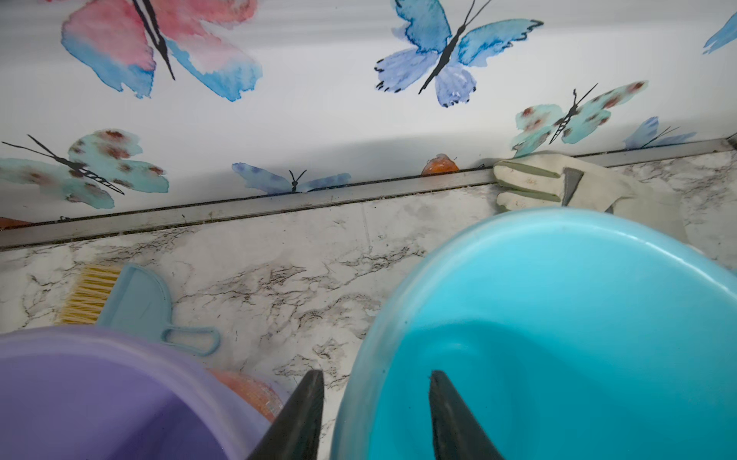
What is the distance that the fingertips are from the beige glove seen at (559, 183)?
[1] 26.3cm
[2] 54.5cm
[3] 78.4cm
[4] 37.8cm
[4]
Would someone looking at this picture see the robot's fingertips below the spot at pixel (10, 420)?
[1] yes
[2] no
[2]
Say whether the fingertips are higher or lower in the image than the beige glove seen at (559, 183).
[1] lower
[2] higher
[1]
